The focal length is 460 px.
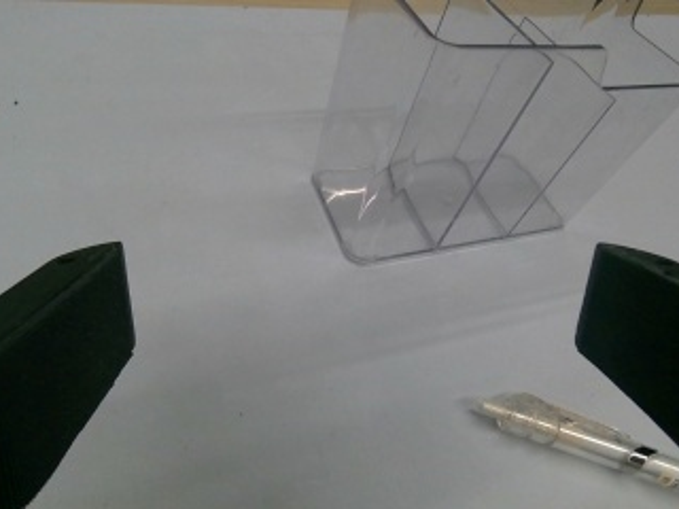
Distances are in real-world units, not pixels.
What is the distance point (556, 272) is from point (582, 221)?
4.6 cm

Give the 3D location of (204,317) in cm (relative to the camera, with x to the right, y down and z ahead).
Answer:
(-5.2, 2.4, 17.5)

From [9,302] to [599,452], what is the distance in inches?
7.49

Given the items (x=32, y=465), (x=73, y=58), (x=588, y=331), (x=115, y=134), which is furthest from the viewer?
(x=73, y=58)

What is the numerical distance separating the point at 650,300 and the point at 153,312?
0.506 feet

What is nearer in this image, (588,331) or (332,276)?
(588,331)

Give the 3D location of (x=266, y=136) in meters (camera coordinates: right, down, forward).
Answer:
(-0.039, -0.063, 0.244)

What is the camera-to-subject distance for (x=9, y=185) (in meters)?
0.192

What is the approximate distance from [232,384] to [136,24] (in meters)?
0.243

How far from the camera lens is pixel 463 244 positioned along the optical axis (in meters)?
0.226

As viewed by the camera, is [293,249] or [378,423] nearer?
[378,423]

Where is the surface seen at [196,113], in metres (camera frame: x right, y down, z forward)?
(-0.077, -0.075, 0.243)

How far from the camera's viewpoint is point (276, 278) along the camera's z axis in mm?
192

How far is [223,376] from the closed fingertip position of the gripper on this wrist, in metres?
0.077

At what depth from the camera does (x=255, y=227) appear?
205 millimetres

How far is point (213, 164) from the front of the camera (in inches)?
8.81

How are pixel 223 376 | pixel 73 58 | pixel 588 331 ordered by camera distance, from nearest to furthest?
pixel 588 331 < pixel 223 376 < pixel 73 58

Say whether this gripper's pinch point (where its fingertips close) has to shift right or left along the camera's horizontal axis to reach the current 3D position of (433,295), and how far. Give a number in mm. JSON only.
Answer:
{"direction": "right", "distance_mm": 35}

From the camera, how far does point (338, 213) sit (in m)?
0.220

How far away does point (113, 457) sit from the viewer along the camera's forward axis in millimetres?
140

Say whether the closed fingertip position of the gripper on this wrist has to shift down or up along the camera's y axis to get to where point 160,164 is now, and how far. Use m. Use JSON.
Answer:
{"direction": "up", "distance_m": 0.051}

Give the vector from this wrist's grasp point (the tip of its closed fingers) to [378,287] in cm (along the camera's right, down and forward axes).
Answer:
(1.1, 0.7, 8.6)

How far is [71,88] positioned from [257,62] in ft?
0.351

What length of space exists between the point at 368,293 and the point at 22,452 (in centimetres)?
14.8

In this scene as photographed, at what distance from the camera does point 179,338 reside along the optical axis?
16.7 centimetres

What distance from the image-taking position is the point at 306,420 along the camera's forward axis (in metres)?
0.159
